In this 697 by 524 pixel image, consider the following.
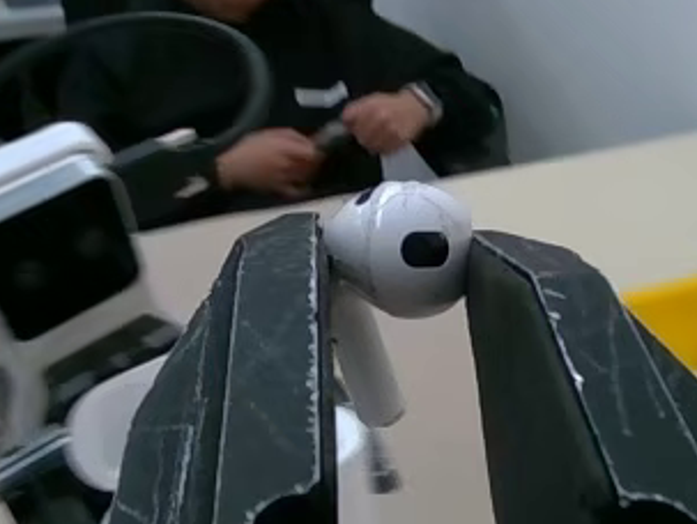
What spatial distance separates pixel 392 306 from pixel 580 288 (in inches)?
1.07

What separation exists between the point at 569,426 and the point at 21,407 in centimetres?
22.4

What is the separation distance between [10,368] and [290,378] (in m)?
0.20

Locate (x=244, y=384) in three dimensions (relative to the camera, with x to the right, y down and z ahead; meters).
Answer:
(-0.007, 0.009, 0.067)

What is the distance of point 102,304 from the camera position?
244mm

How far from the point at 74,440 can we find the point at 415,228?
0.506 feet

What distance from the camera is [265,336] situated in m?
0.07

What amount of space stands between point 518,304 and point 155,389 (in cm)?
3.1

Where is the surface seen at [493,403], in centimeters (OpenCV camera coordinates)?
(1.4, 1.4, 9.0)

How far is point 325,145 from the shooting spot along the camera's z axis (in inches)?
46.45

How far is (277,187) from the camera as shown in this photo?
1172 millimetres

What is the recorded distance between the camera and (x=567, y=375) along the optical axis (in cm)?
7.0

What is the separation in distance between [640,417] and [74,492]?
19.0 cm

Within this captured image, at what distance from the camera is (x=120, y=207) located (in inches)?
9.34

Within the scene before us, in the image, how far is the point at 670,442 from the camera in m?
0.07

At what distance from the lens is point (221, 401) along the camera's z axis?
6.6cm

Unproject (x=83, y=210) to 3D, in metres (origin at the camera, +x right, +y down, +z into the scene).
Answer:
(-0.067, -0.013, 0.231)

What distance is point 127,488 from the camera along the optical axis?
62 millimetres

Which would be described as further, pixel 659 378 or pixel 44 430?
pixel 44 430
